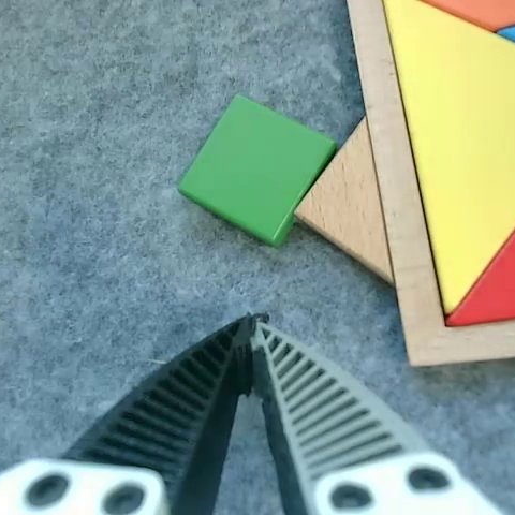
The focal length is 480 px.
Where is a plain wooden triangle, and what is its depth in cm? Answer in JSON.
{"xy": [350, 206], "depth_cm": 13.7}
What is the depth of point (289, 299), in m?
0.15
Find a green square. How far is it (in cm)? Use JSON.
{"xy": [256, 165], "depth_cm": 14.5}
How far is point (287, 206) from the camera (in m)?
0.14
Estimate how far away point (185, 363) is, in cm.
10.9
